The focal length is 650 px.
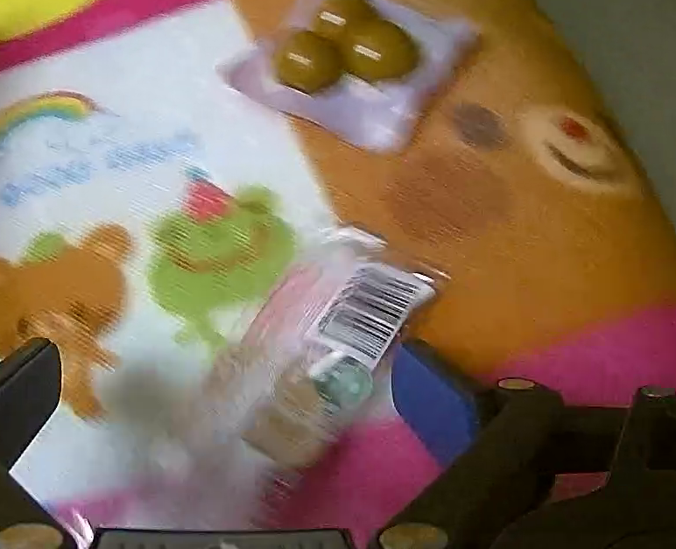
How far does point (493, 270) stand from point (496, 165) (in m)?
0.040

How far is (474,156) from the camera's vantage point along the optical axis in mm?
204

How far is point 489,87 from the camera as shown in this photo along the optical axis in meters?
0.224

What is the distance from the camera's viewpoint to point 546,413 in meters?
0.091

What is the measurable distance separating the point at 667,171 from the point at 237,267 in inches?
35.32

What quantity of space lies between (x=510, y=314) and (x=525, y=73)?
107mm

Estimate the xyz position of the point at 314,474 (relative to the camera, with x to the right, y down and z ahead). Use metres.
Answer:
(-0.004, 0.048, 0.151)

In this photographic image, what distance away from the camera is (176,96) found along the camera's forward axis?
0.230 metres

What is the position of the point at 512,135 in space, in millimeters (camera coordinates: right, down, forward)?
(60, -45, 211)

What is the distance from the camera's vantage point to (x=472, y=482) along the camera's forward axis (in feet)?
0.243

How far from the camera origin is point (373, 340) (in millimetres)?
169

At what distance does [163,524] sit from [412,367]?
0.072m

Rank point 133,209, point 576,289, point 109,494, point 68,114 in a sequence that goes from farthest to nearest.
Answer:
point 68,114 → point 133,209 → point 576,289 → point 109,494

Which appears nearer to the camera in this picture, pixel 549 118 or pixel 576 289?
pixel 576 289

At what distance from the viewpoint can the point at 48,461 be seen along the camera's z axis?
15.6 cm

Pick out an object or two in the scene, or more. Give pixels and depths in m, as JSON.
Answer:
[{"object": "barcode", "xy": [370, 312], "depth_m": 0.174}, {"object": "colourful play mat", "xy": [73, 146], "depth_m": 0.221}]

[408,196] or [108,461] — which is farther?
[408,196]

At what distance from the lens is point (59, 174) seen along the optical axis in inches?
8.42
